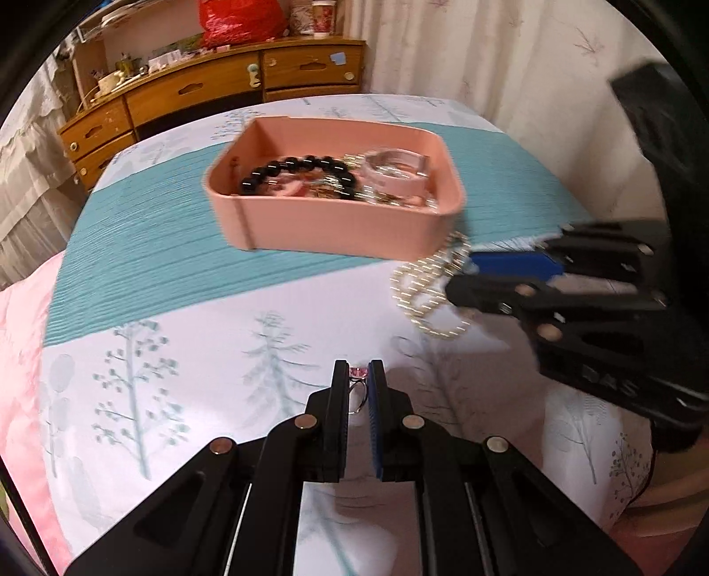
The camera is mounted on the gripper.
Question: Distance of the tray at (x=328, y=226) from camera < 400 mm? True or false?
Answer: True.

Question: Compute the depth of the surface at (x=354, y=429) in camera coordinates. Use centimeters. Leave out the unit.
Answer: 13.0

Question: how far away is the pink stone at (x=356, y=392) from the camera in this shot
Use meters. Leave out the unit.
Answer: 0.133

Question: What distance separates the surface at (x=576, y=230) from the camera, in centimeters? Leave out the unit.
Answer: 10.9

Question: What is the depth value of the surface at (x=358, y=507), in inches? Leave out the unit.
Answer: 4.3

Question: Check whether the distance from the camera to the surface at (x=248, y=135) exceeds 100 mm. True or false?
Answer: True.

